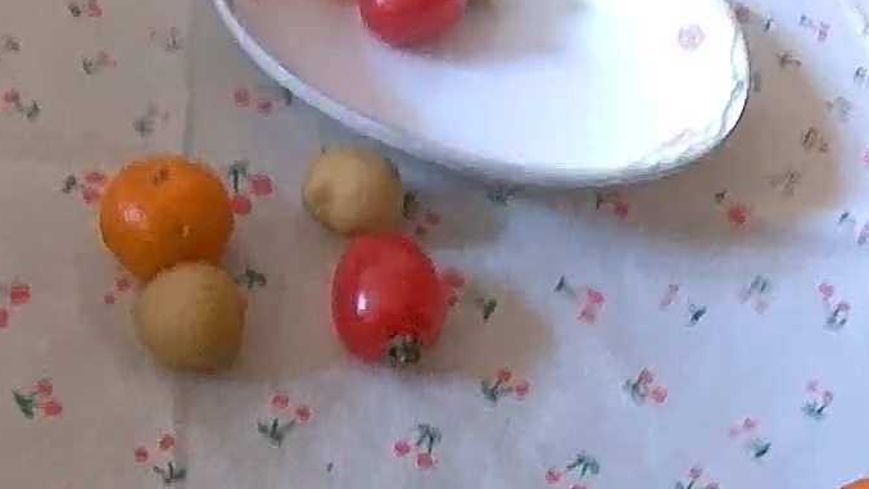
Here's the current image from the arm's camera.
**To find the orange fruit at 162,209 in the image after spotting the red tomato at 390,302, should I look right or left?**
left

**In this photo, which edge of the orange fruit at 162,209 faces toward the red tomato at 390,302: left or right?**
right

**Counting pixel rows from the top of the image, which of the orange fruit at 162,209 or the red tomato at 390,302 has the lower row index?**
the orange fruit

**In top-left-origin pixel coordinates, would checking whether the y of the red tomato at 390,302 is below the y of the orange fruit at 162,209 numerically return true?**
no

